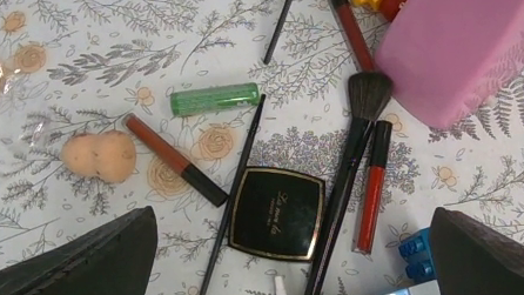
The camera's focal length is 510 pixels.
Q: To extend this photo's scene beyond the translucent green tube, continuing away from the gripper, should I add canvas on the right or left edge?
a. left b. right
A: a. left
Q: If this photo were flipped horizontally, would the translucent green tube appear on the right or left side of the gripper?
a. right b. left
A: a. right
